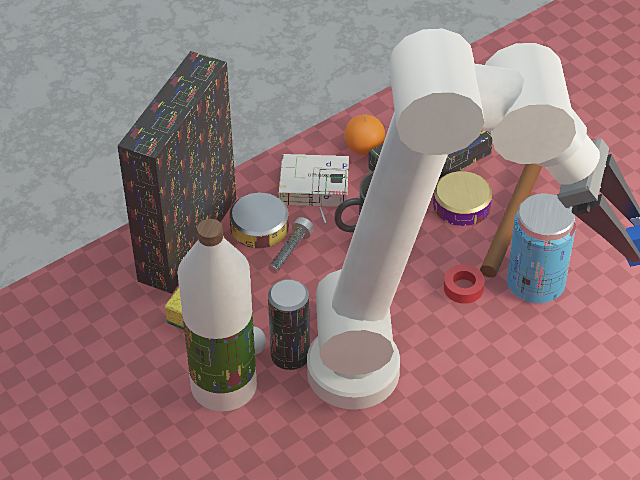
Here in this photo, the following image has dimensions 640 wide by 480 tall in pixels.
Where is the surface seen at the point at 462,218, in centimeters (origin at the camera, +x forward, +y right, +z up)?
(218.9, 20.6, 3.1)

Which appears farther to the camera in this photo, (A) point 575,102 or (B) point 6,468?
(A) point 575,102

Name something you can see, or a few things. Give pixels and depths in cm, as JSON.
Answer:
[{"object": "box", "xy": [314, 180], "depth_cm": 223.2}]

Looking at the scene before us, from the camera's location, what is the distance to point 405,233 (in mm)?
1774

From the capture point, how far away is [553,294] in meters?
2.095

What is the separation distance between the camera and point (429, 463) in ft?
6.350

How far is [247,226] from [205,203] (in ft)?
0.236

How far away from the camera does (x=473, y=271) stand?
2124 millimetres

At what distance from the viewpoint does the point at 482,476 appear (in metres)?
1.922

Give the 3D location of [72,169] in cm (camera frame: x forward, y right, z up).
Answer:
(340.7, -55.7, 15.9)

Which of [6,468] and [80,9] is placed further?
[80,9]

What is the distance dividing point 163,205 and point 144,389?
9.72 inches

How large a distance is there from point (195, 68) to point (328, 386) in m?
0.461

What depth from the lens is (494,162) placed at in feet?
7.522

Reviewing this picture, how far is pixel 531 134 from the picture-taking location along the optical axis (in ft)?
5.551

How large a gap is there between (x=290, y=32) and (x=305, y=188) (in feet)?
5.105

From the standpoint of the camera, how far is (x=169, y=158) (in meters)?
1.964

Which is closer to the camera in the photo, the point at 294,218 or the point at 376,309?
the point at 376,309
